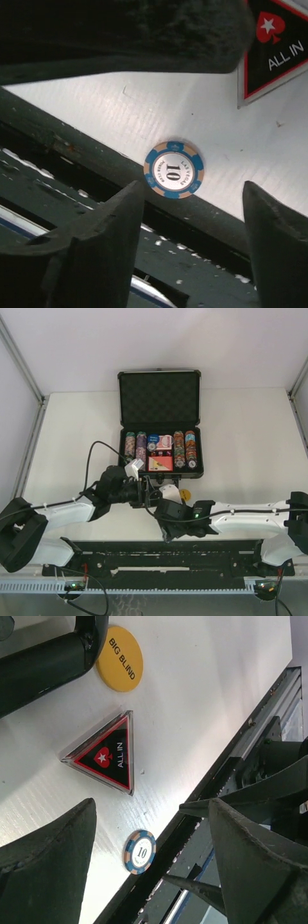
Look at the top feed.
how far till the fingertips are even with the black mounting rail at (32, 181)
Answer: about 1.2 inches
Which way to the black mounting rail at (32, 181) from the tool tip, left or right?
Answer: left
